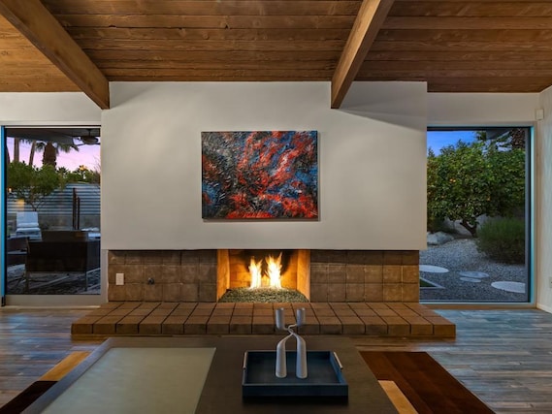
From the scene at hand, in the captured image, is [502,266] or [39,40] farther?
[502,266]

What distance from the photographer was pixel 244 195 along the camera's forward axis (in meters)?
3.87

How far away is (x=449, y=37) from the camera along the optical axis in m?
3.23

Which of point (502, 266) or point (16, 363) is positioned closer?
point (16, 363)

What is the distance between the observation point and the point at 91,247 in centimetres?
430

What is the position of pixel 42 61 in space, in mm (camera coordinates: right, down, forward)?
(-2108, -1312, 3457)

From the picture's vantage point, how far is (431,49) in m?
3.39

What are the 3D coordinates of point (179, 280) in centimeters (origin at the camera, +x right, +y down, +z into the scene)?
(-98, 75, 396)

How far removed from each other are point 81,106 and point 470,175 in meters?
4.31

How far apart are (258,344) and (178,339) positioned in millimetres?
427

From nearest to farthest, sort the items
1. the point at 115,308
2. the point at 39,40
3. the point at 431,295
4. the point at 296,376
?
the point at 296,376, the point at 39,40, the point at 115,308, the point at 431,295

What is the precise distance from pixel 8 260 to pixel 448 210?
16.3ft

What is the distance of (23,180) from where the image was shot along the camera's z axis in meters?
4.29

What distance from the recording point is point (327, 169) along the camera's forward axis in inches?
153

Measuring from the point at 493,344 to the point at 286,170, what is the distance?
232 cm

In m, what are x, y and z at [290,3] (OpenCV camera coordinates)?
(0.10, -1.45, 2.78)

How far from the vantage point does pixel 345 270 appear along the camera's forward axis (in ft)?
13.1

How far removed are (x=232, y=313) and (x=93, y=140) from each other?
245 cm

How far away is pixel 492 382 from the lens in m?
2.55

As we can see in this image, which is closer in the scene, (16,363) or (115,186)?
(16,363)

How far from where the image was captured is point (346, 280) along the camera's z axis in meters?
3.99

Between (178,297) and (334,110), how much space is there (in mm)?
2455

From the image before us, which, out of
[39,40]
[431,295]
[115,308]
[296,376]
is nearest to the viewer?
[296,376]
